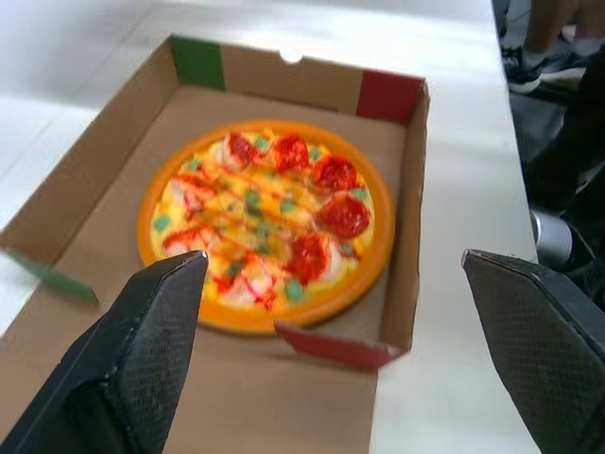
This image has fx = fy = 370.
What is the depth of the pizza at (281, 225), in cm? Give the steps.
Actual span ≈ 14.6 cm
Edges: (156, 199), (371, 245)
Span in the image = √((371 - 156)² + (245 - 199)²) = 220 px
Depth = focal length · actual span / span in the image = 370 · 14.6 / 220 = 24.6 cm
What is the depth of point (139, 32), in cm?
39.3
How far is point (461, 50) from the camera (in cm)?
39.6
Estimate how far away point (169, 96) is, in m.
0.329
